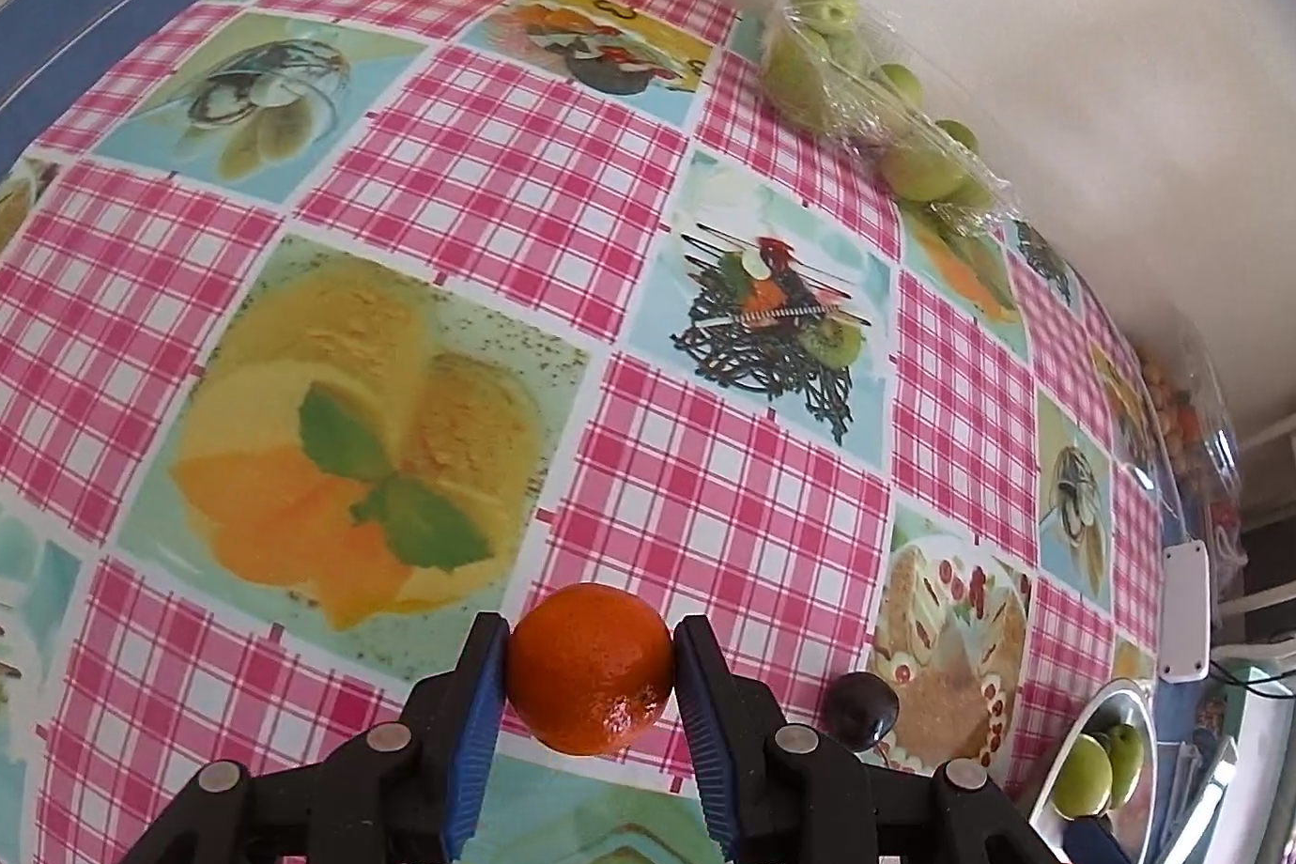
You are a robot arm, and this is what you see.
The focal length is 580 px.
Prompt: With left and right reversed by mistake, which of the orange at (x=587, y=657) or the dark cherry at (x=858, y=712) would be picked as 'the one on the left'?
Response: The dark cherry.

Prompt: Turning the picture a quarter turn counterclockwise, is the orange at (x=587, y=657) then below or above the dark cherry at (x=858, y=712)?
Response: Below.

Prompt: If the camera's far clipping plane were pulled steadily inward, which of the dark cherry at (x=858, y=712) or the orange at (x=587, y=657) would get clipped first?
Response: The dark cherry.

Prompt: Would the orange at (x=587, y=657) need a longer hook than the dark cherry at (x=858, y=712) to pull it in to the camera?
Response: No.

